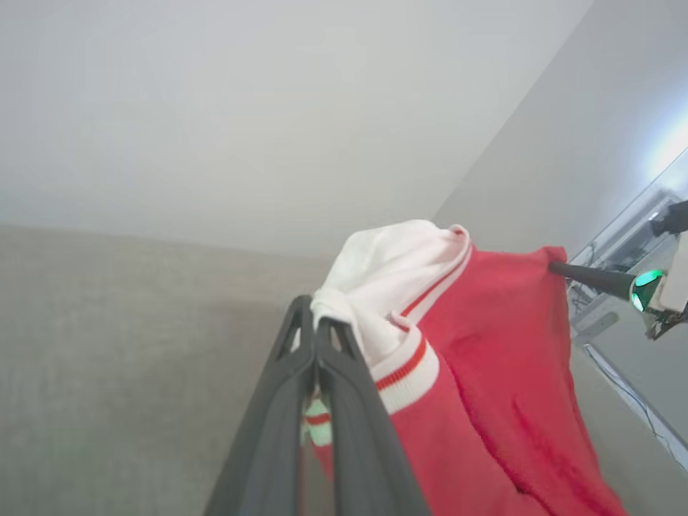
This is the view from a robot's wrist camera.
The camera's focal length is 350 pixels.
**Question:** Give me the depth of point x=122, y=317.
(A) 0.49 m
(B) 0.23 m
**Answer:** (B) 0.23 m

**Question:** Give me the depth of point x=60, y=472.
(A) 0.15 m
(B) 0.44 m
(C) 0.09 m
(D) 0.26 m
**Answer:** (A) 0.15 m

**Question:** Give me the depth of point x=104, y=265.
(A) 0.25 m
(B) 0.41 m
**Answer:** (A) 0.25 m

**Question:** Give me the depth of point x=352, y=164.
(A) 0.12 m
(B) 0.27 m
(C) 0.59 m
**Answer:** (C) 0.59 m

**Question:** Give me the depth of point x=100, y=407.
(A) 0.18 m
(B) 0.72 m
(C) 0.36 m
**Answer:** (A) 0.18 m

